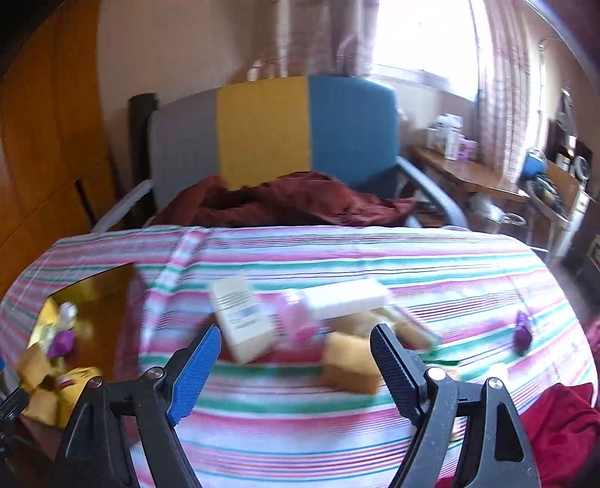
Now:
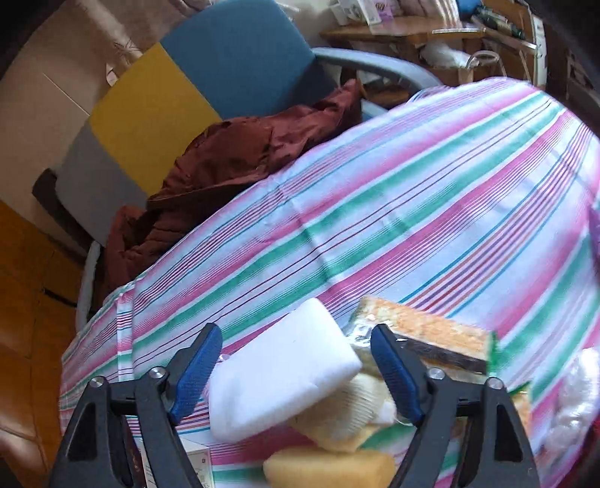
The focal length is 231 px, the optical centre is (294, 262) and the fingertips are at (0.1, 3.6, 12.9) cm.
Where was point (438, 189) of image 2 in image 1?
[435, 273]
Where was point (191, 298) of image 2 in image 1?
[273, 260]
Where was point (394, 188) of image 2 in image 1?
[414, 264]
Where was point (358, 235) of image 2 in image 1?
[389, 274]
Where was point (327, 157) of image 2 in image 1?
[386, 234]
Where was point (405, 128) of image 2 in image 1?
[432, 240]
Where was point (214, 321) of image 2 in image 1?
[289, 278]
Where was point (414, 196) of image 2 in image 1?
[422, 272]
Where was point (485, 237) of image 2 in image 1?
[448, 301]
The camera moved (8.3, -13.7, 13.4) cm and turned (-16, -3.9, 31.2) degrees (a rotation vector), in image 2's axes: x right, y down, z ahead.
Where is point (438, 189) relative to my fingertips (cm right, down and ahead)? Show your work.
Match in image 1: (435, 273)
Lens distortion: large, but it mostly cancels out here
With the camera's turn undone = (435, 273) rotated by (16, 3.9, -31.2) degrees = (434, 120)
Shift in y = 120 − 189 = -69 px
Pixels from centre = 120 − 262 = -142 px
Depth = (focal length × move down − pixels from centre × move ahead) ÷ shift = (231 × (-13.7) − (-142) × 13.4) ÷ (-69) = (-3164.7 − (-1902.8)) ÷ (-69) = -1261.9 ÷ (-69) = 18.3 cm
Right of the camera ≈ 13.8 cm
Down from the camera ≈ -7.0 cm
Offset = (right, down, depth) − fingertips = (13.8, -7.0, 18.3) − (0.1, 3.6, 12.9) = (13.7, -10.6, 5.4) cm
Between the fingers? no
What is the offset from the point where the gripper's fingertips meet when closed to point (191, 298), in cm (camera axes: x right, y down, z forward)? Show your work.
Match in image 1: (273, 260)
Lens distortion: small
With the camera's turn undone = (273, 260) rotated by (16, 3.9, -31.2) degrees = (272, 205)
Shift in y = 205 − 298 = -93 px
Pixels from centre = 205 − 262 = -57 px
Depth = (focal length × move down − pixels from centre × move ahead) ÷ shift = (231 × (-13.7) − (-57) × 13.4) ÷ (-93) = (-3164.7 − (-763.8)) ÷ (-93) = -2400.9 ÷ (-93) = 25.8 cm
Right of the camera ≈ -12.5 cm
Down from the camera ≈ 4.5 cm
Offset = (right, down, depth) − fingertips = (-12.5, 4.5, 25.8) − (0.1, 3.6, 12.9) = (-12.6, 0.9, 12.9) cm
Between the fingers? no
